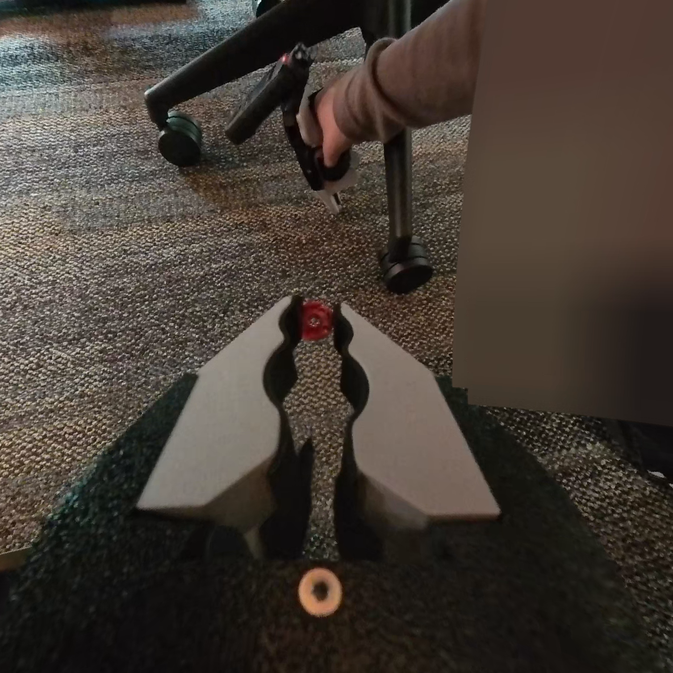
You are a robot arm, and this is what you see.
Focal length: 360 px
What's the length of the vector from the grey-brown sleeve seen at column 393, row 99 to point column 369, row 22?
[a] 108 mm
[b] 50 mm
[c] 232 mm
c
Where along the depth axis is point column 160, row 456, counting from the camera?
[a] 71 mm
[b] 38 mm
a
Estimate depth: point column 461, row 421.
[a] 52 mm
[b] 84 mm
[c] 32 mm
[d] 20 mm
b
What is the depth separation between point column 575, row 529 and point column 77, row 218, the farther of the two?
[a] 776 mm
[b] 123 mm
[c] 227 mm
[d] 420 mm
d
Where along the depth axis is point column 428, row 279, counting from the camera?
[a] 773 mm
[b] 2075 mm
[c] 1266 mm
[d] 472 mm
d
